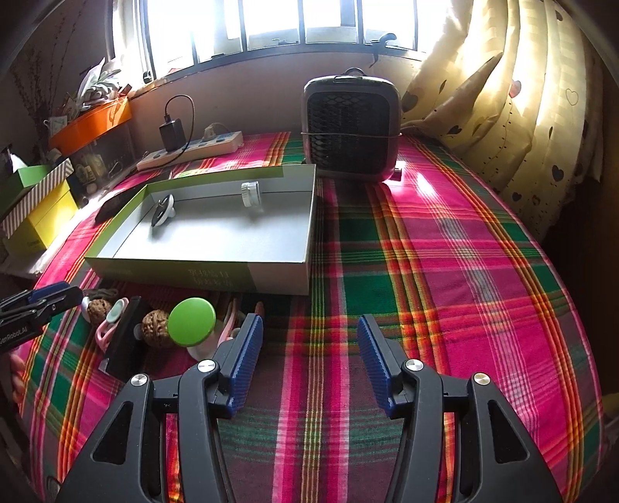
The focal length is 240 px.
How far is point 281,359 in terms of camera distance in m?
0.138

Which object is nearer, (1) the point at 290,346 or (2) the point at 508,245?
(1) the point at 290,346

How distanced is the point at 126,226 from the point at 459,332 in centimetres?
36.5

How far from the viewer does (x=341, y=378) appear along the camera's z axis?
12.7cm

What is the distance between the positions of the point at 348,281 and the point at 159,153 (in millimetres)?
529

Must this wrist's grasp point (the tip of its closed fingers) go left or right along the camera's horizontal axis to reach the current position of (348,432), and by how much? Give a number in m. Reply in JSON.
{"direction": "right", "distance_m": 0.021}

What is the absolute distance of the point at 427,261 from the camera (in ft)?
0.609

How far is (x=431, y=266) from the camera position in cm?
18.2

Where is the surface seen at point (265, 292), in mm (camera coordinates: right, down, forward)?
(-31, 24, 170)

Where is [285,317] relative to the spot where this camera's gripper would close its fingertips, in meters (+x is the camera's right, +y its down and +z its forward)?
(-0.016, 0.003, 0.030)

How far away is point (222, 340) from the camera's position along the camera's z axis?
130mm

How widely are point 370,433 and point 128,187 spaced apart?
557 millimetres

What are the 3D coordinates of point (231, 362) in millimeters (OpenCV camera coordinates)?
(-28, 38, 78)

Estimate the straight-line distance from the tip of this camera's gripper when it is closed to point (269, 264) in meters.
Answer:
0.046

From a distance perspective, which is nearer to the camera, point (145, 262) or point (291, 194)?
point (145, 262)

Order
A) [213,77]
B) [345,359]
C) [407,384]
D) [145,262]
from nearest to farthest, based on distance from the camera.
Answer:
[407,384], [345,359], [145,262], [213,77]

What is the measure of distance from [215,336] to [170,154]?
44.3 centimetres

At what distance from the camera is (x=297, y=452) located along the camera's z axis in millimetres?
97

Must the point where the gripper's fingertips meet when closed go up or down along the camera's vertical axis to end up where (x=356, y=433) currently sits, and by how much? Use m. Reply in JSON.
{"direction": "down", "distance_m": 0.059}

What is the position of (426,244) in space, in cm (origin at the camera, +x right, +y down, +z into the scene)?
(11.1, -1.4, 20.2)

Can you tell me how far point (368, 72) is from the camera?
41.5 centimetres

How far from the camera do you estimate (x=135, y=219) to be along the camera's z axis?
9.94 inches

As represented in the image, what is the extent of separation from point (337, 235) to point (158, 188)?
0.824 ft

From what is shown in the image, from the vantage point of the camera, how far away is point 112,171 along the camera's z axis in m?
0.454

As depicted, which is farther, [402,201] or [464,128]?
[464,128]

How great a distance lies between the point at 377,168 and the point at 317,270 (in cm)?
15.2

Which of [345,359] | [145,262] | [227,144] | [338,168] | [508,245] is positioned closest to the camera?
[345,359]
